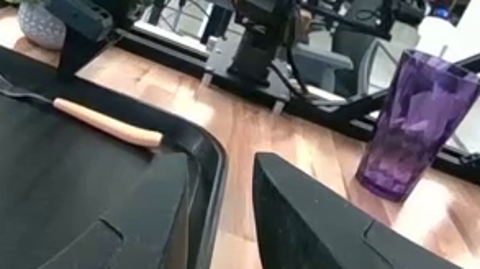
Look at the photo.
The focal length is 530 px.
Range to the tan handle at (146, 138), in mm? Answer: 503 mm
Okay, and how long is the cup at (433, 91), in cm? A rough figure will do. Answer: 17 cm
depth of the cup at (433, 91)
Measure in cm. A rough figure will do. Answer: 54 cm
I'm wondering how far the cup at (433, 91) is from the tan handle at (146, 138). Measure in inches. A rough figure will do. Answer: 12 in
